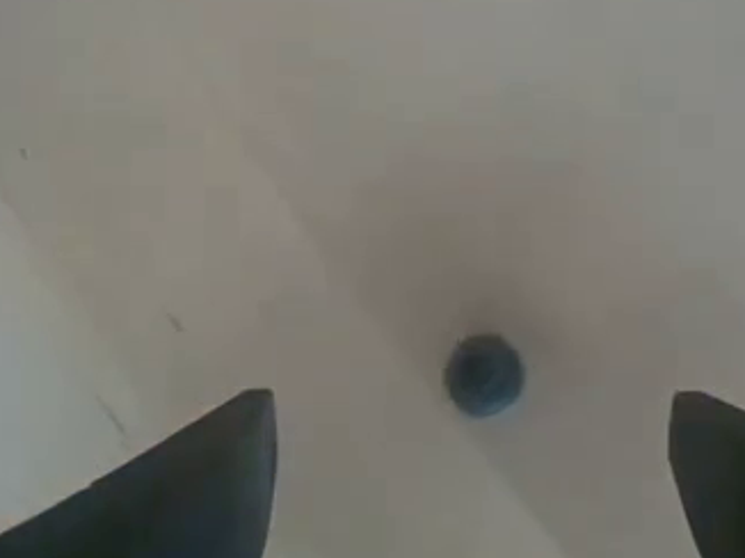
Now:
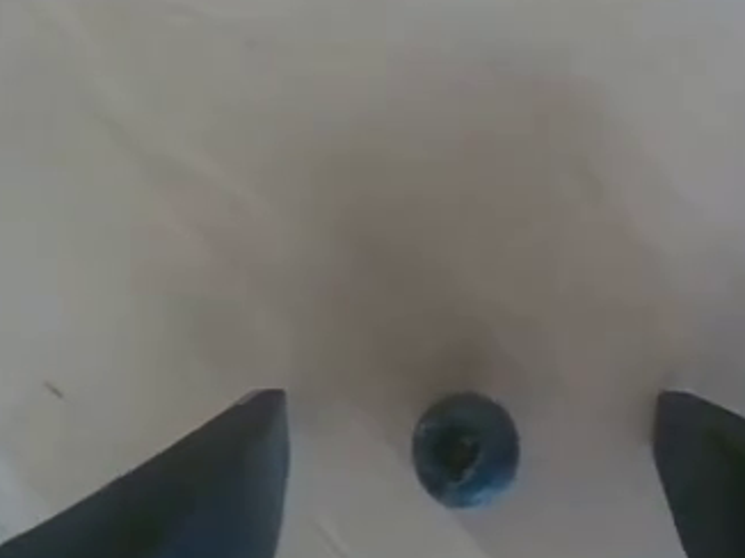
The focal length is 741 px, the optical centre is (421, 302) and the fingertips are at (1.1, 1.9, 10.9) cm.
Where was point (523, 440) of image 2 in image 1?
[529, 370]
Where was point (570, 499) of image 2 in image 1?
[560, 418]
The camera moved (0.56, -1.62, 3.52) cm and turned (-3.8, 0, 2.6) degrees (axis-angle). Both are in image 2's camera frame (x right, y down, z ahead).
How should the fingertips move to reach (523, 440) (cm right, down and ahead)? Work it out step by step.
Same point in image 1: (529, 370)
Lens distortion: small
Corrected for the turn = (529, 370) rotated by (3.8, 0, -2.6) degrees = (530, 316)
Shift in y = 316 − 440 = -124 px
Pixels from centre = 316 − 302 = 14 px
Depth = (focal length × move down − pixels from centre × move ahead) ÷ shift = (741 × (-1.62) − 14 × 3.52) ÷ (-124) = (-1200.42 − 49.28) ÷ (-124) = -1249.7 ÷ (-124) = 10.1 cm
Right of the camera = (x − centre x) × depth ÷ focal length = (523 − 421) × 10.1 ÷ 741 = 1.4 cm
Down from the camera = (y − centre y) × depth ÷ focal length = (440 − 302) × 10.1 ÷ 741 = 1.9 cm
From the fingertips = (right, down, depth) − fingertips = (1.4, 1.9, 10.1) − (1.1, 1.9, 10.9) = (0.3, 0.0, -0.8) cm
Between the fingers? yes
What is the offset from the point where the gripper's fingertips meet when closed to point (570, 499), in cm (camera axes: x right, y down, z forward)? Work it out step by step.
Same point in image 1: (560, 418)
Lens distortion: small
Corrected for the turn = (560, 418) rotated by (3.8, 0, -2.6) degrees = (563, 362)
Shift in y = 362 − 499 = -137 px
Pixels from centre = 362 − 302 = 60 px
Depth = (focal length × move down − pixels from centre × move ahead) ÷ shift = (741 × (-1.62) − 60 × 3.52) ÷ (-137) = (-1200.42 − 211.2) ÷ (-137) = -1411.62 ÷ (-137) = 10.3 cm
Right of the camera = (x − centre x) × depth ÷ focal length = (570 − 421) × 10.3 ÷ 741 = 2.1 cm
Down from the camera = (y − centre y) × depth ÷ focal length = (499 − 302) × 10.3 ÷ 741 = 2.7 cm
From the fingertips = (right, down, depth) − fingertips = (2.1, 2.7, 10.3) − (1.1, 1.9, 10.9) = (1.0, 0.8, -0.6) cm
Between the fingers? yes
